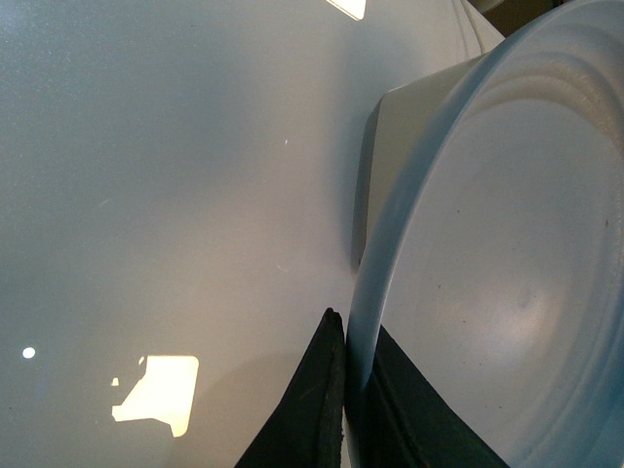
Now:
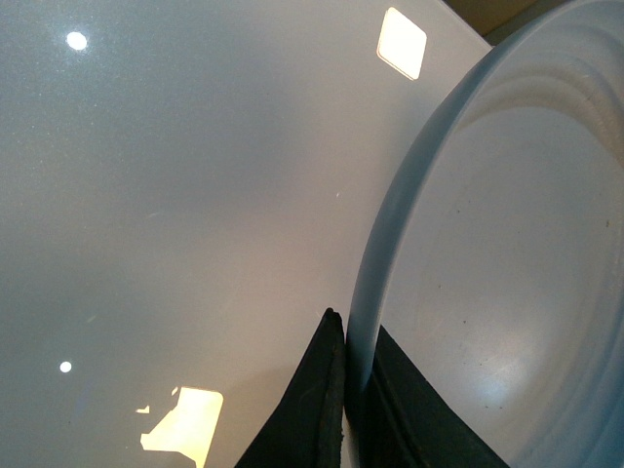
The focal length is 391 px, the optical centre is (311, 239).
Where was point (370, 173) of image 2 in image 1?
[322, 120]
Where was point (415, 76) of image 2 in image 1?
[360, 16]
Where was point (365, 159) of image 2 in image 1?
[314, 106]
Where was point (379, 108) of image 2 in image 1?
[325, 51]
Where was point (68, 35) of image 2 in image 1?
out of view
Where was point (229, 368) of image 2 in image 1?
[196, 330]
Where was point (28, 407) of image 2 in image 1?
out of view
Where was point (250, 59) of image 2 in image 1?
out of view
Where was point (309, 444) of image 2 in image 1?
on the gripper
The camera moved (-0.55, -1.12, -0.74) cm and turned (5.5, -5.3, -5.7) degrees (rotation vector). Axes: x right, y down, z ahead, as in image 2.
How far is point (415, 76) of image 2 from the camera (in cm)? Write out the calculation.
In image 1: (360, 16)
Lens distortion: small
Corrected for the turn = (360, 16) rotated by (-5.5, 5.3, 5.7) degrees = (414, 67)
Shift in y = 67 - 76 = -9 px, too small to triangulate
Depth ~ 52.9 cm
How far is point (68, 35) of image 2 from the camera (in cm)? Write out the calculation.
In image 1: out of view, so can't triangulate
Depth ~ 31.2 cm
